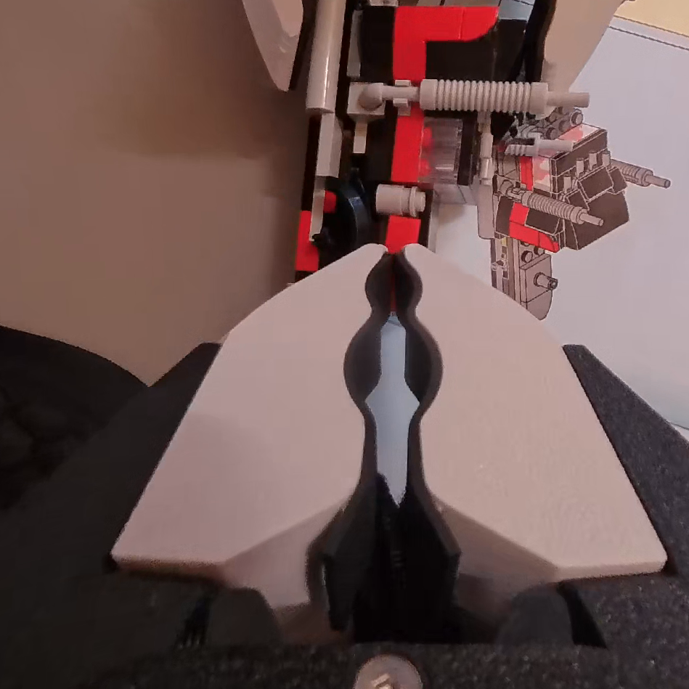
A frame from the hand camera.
When you look at this photo, can you tell me which of the two, the point at (173, 661) or the point at (287, 422), is positioned farther away from the camera that took it? Answer: point at (287, 422)
Could you work out the distance between the point at (219, 472) and the point at (173, 661) (mm)? Leave out the unit. Answer: 24
Say the depth of the point at (637, 299). Measure in mm. Leave out the unit. Answer: 162
30 mm — is the point at (219, 472) closer than that to the camera? True or false? Answer: false
